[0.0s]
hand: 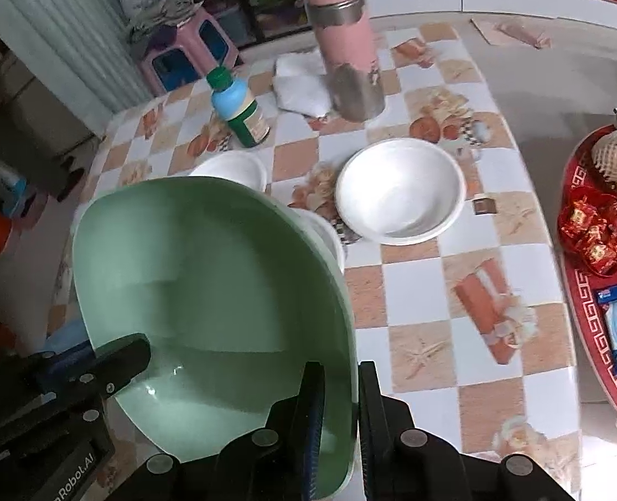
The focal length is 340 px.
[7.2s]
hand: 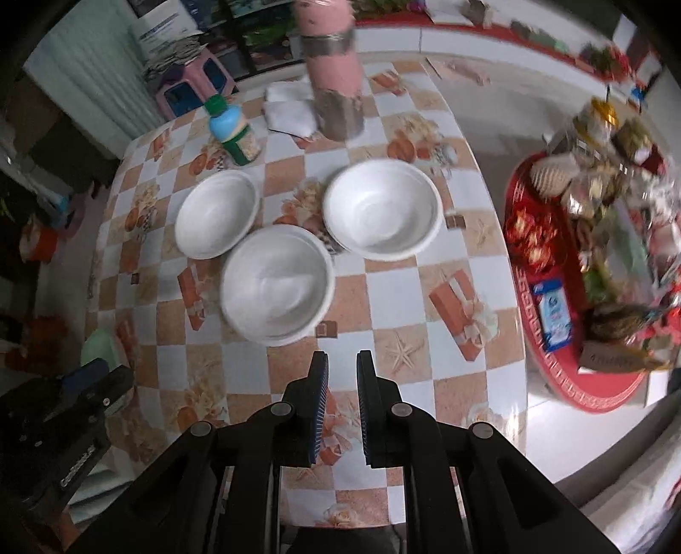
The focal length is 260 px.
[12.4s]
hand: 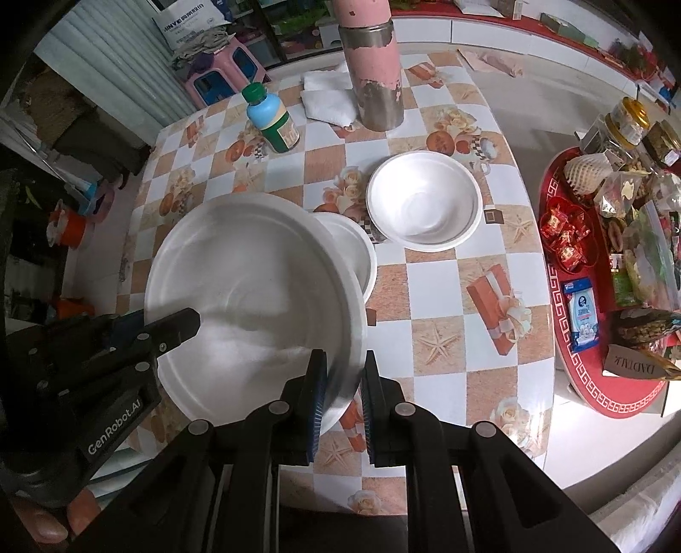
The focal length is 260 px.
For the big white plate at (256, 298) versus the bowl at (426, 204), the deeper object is the bowl.
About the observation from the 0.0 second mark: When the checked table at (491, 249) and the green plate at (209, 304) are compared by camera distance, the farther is the checked table.
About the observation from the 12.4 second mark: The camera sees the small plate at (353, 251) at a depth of 0.295 m.
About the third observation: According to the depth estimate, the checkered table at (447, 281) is 0.287 m from the camera.
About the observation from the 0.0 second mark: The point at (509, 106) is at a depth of 1.053 m.
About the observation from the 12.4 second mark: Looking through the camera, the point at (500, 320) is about 0.262 m away.
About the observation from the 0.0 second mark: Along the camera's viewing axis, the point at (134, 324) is 0.159 m out.
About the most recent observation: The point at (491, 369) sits 0.256 m from the camera.
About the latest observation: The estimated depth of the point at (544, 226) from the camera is 0.416 m.
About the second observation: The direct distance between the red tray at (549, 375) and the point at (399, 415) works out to 0.567 m.
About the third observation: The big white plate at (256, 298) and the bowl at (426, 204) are 0.249 m apart.
